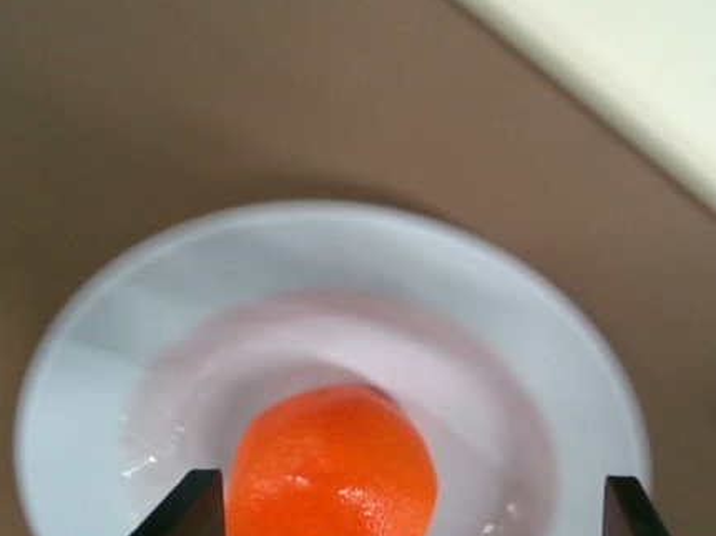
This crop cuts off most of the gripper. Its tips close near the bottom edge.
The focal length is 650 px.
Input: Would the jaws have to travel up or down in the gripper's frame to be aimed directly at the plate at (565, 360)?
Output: You'd move up.
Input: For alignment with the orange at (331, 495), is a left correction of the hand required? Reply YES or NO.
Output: YES
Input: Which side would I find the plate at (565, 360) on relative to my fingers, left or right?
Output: Right, as far as I can tell.
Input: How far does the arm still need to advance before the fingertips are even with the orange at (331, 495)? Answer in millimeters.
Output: Looks like 27 millimeters.
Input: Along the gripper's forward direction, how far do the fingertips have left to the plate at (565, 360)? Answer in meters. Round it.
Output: 0.05 meters or so.
